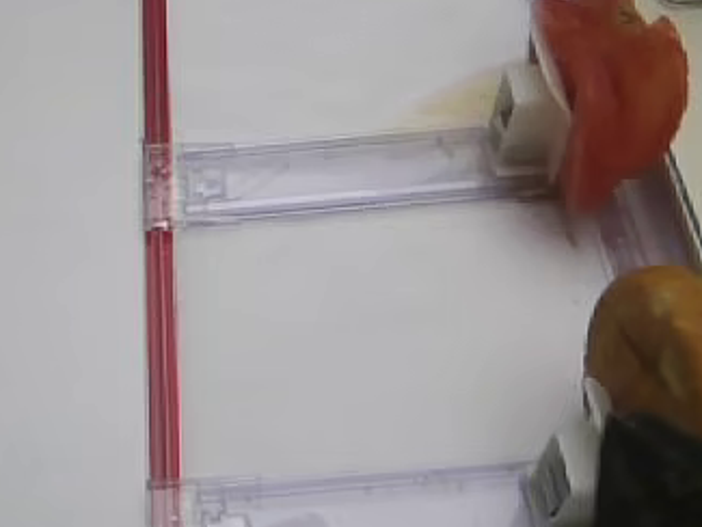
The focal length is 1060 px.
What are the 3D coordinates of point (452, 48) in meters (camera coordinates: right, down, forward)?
(0.042, -0.090, 0.450)

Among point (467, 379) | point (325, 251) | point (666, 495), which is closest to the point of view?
point (666, 495)

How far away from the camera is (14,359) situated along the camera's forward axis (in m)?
0.367

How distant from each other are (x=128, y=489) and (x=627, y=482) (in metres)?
0.254

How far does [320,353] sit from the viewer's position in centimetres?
37.3

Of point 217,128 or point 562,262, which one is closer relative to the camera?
point 562,262

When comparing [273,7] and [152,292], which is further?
[273,7]

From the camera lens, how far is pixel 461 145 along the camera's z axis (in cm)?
42.2

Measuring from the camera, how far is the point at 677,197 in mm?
393

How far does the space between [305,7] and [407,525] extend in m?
0.232

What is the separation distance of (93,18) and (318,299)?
17.3 cm

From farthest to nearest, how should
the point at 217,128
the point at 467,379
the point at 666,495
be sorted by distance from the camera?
the point at 217,128 → the point at 467,379 → the point at 666,495

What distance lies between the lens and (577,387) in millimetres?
370

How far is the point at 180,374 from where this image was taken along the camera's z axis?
1.202 ft

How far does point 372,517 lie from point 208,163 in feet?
0.506

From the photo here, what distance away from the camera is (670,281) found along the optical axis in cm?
29.2

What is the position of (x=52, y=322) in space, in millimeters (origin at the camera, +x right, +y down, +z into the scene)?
(-108, 22, 375)

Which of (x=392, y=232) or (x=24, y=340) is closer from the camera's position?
(x=24, y=340)

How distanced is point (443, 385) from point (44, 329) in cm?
14.3

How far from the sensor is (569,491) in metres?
0.307

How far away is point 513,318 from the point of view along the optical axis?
383 mm

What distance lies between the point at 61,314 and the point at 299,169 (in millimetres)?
108

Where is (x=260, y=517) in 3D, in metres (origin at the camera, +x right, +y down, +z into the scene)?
(-0.029, 0.082, 0.341)
